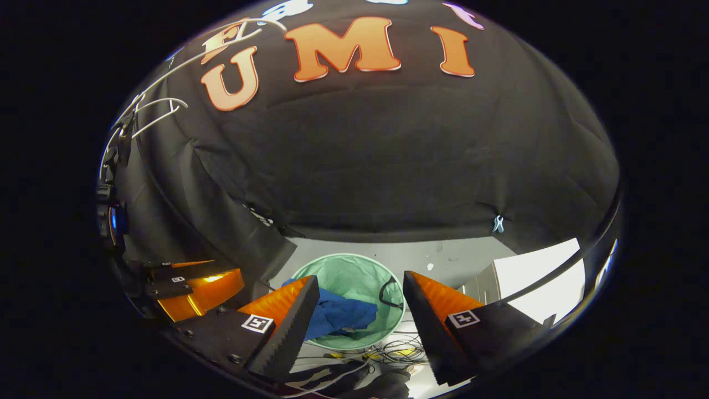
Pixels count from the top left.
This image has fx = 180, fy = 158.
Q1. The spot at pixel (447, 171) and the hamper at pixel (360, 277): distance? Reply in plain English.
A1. They're about 65.5 cm apart.

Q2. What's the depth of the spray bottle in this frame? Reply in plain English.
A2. I can't find the spray bottle in this picture.

